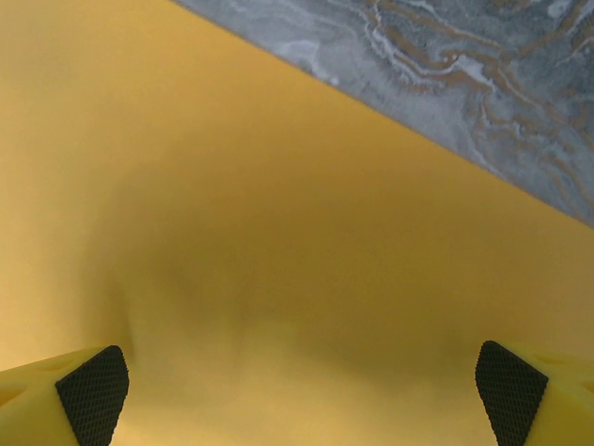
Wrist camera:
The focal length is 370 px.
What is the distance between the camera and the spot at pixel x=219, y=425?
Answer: 10.4 centimetres from the camera.
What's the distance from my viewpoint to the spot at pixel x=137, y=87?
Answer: The depth is 8.6 centimetres.
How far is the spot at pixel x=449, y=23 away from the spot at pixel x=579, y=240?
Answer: Close to 6.3 centimetres.
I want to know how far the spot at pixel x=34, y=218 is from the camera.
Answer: I'd estimate 9.3 centimetres.
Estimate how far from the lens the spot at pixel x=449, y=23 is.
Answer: About 8.2 centimetres.
